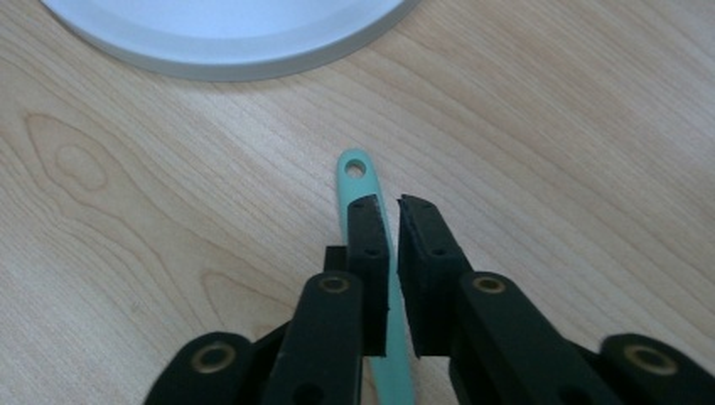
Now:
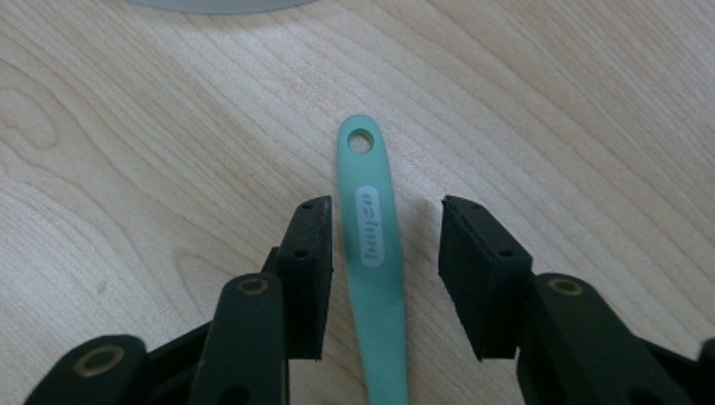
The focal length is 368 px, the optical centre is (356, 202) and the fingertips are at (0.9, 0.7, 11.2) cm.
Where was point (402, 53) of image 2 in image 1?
[383, 102]
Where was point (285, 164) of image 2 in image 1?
[295, 192]
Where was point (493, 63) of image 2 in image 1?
[455, 106]
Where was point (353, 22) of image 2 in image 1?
[343, 82]
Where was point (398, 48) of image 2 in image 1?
[380, 98]
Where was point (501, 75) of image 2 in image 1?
[463, 114]
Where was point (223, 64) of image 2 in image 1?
[242, 118]
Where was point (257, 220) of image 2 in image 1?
[272, 240]
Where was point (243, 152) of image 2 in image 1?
[259, 185]
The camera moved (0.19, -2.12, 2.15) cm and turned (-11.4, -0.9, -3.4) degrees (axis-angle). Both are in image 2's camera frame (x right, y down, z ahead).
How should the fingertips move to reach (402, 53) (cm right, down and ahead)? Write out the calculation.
In image 1: (383, 102)
Lens distortion: small
With the camera's turn undone = (383, 102) rotated by (11.4, 0.9, 3.4) degrees = (400, 20)
Disparity in y = 20 - 53 = -33 px
Pixels from centre = 20 - 202 = -182 px
Depth = (focal length * move down - pixels from centre * move ahead) / disparity = (368 * (-2.12) - (-182) * 2.15) / (-33) = (-780.16 - (-391.3)) / (-33) = -388.86 / (-33) = 11.8 cm
Right of the camera = (x - centre x) * depth / focal length = (402 - 356) * 11.8 / 368 = 1.5 cm
Down from the camera = (y - centre y) * depth / focal length = (53 - 202) * 11.8 / 368 = -4.8 cm
Offset = (right, down, depth) - fingertips = (1.5, -4.8, 11.8) - (0.9, 0.7, 11.2) = (0.6, -5.5, 0.6) cm
Would closing now pinch that exact spot? no
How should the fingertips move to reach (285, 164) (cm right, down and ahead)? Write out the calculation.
In image 1: (295, 192)
Lens distortion: small
With the camera's turn undone = (295, 192) rotated by (11.4, 0.9, 3.4) degrees = (302, 114)
Disparity in y = 114 - 164 = -50 px
Pixels from centre = 114 - 202 = -88 px
Depth = (focal length * move down - pixels from centre * move ahead) / disparity = (368 * (-2.12) - (-88) * 2.15) / (-50) = (-780.16 - (-189.2)) / (-50) = -590.96 / (-50) = 11.8 cm
Right of the camera = (x - centre x) * depth / focal length = (285 - 356) * 11.8 / 368 = -2.3 cm
Down from the camera = (y - centre y) * depth / focal length = (164 - 202) * 11.8 / 368 = -1.2 cm
Offset = (right, down, depth) - fingertips = (-2.3, -1.2, 11.8) - (0.9, 0.7, 11.2) = (-3.2, -1.9, 0.6) cm
Would closing now pinch that exact spot? maybe
